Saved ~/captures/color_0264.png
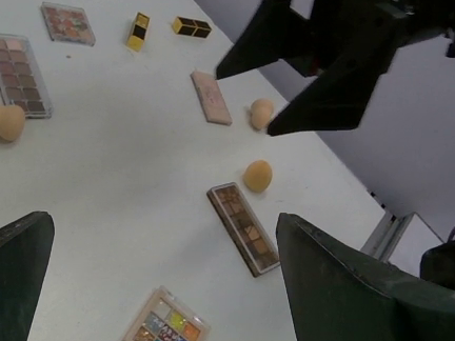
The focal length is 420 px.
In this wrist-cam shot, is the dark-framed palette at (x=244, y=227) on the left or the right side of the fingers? Right
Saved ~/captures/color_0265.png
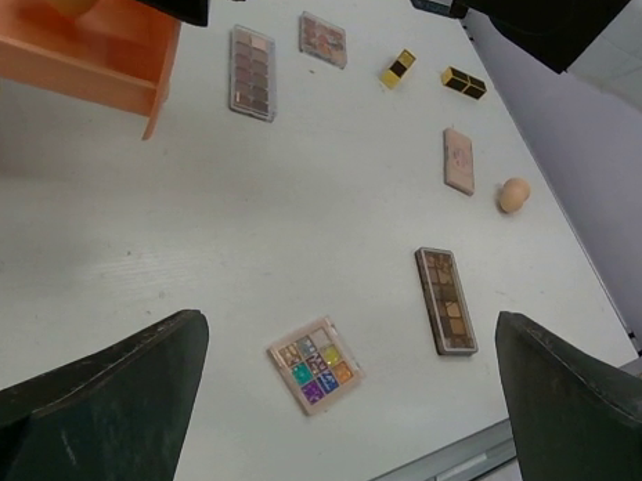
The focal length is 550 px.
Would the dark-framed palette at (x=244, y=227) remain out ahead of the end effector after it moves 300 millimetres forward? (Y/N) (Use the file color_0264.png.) N
